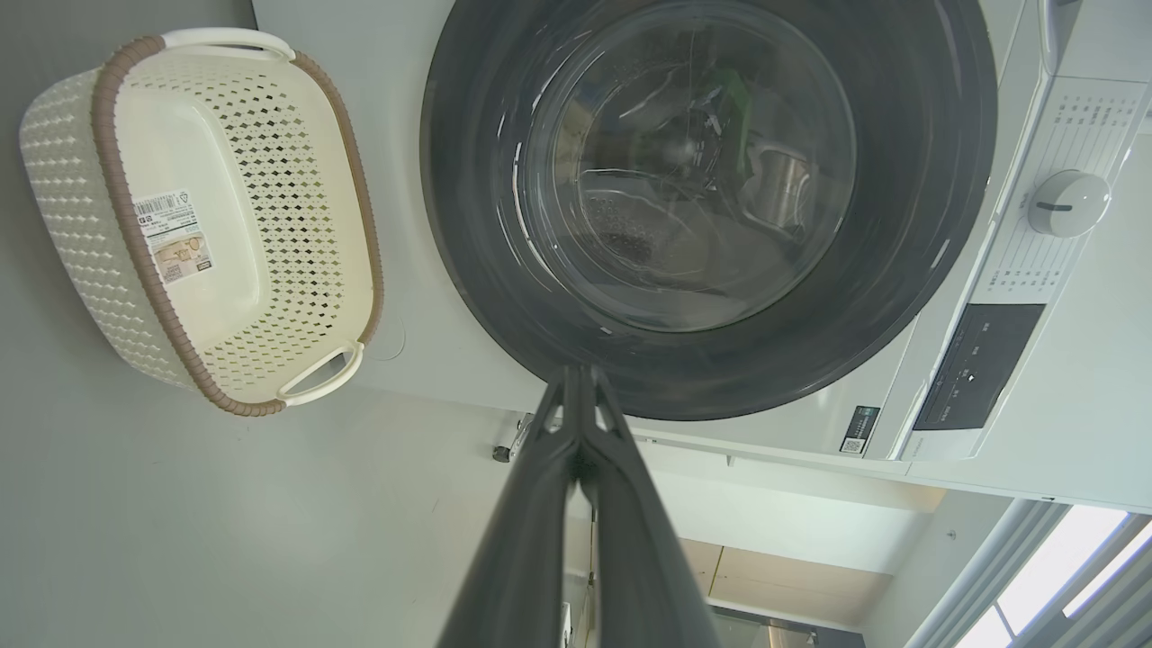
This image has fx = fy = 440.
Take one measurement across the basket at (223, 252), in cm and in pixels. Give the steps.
Physical size ≈ 28.4 cm
Edges: (151, 37), (276, 411)
Size in pixels = sqrt((276 - 151)^2 + (411 - 37)^2) = 394 px
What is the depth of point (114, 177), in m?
0.233
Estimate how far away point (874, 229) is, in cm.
37.2
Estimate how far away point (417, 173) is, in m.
0.448
